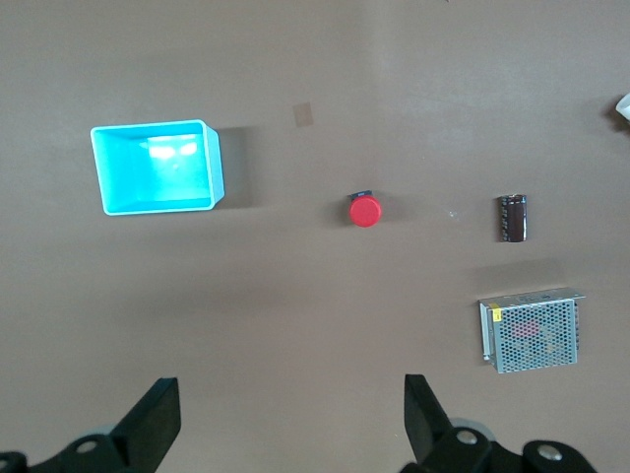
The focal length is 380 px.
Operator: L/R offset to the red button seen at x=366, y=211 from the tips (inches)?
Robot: 2.7 right
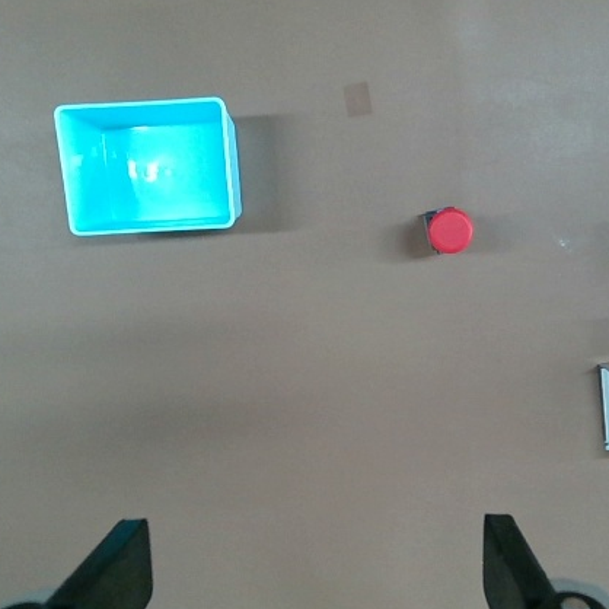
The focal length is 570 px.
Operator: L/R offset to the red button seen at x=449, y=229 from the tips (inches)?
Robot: 3.6 right
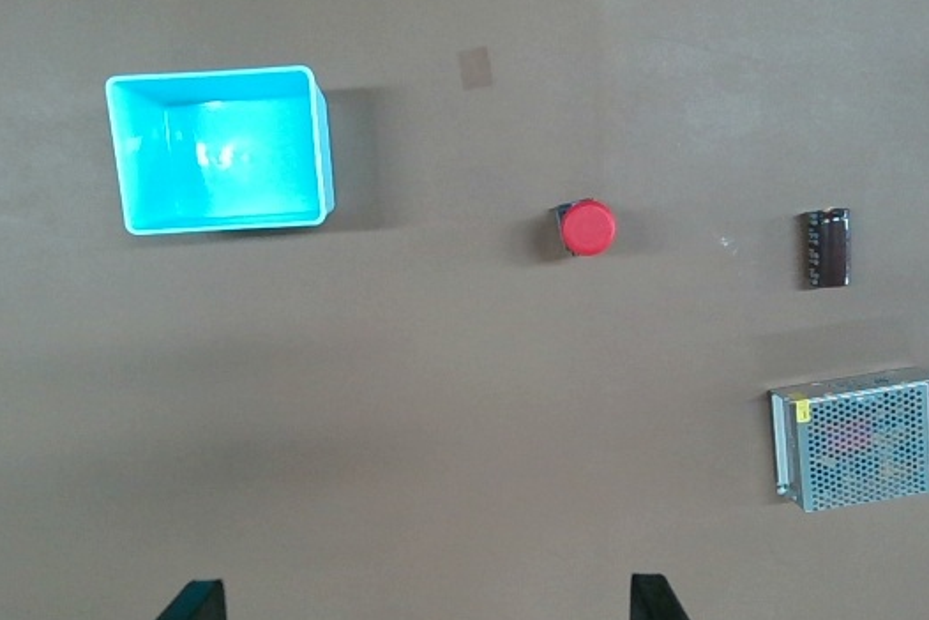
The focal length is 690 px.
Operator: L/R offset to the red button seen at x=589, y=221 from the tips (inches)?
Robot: 3.5 right
